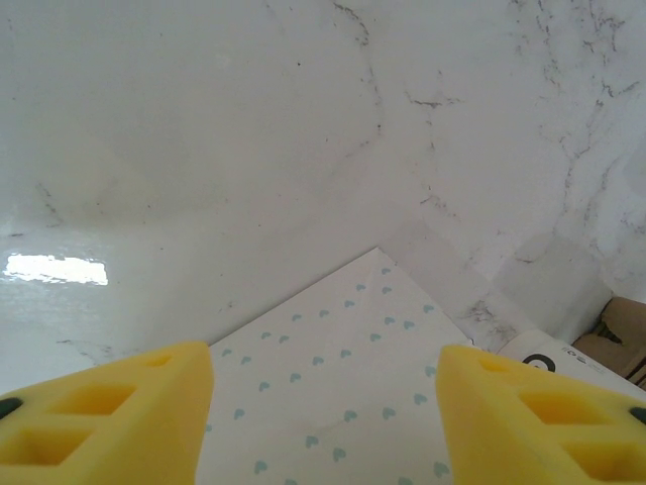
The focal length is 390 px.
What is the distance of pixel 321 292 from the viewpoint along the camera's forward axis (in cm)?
15.3

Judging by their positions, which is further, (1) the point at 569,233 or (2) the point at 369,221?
(1) the point at 569,233

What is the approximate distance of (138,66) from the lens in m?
0.095

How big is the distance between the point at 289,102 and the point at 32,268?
85 mm

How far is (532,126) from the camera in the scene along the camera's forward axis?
0.170 m

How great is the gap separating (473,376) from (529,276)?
0.184m

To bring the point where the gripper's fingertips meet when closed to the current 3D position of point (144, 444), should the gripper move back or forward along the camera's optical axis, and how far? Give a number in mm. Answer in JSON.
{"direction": "back", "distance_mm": 32}

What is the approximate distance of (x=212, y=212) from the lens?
122 millimetres

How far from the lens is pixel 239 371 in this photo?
0.145 metres

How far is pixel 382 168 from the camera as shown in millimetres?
143

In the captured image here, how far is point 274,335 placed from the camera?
0.148m

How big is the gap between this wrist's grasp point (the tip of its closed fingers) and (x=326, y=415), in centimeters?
5.2

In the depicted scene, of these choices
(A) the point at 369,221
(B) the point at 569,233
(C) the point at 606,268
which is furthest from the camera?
(C) the point at 606,268

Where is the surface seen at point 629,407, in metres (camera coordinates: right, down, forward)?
(0.050, 0.027, 0.063)

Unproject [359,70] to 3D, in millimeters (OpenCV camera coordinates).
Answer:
(12, -53, 121)

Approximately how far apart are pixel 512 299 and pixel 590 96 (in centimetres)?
11.7

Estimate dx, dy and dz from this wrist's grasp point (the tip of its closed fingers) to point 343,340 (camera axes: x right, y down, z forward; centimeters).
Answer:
(0.7, 0.7, 5.3)

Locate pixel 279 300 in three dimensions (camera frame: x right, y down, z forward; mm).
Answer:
(-16, 23, 152)

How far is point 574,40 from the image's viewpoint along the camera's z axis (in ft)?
0.514

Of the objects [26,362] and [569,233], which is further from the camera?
[569,233]

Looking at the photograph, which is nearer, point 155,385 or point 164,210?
point 155,385

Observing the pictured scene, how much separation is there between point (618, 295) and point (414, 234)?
0.249m

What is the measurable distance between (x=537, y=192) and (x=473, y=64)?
86 mm

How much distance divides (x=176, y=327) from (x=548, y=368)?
0.224 meters

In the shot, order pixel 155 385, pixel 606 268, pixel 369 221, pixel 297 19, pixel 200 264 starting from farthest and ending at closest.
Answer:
1. pixel 606 268
2. pixel 369 221
3. pixel 200 264
4. pixel 297 19
5. pixel 155 385

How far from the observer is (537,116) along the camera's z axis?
168mm

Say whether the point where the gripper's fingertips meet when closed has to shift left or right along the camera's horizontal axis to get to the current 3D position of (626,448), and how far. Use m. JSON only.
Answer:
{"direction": "right", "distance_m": 0.043}
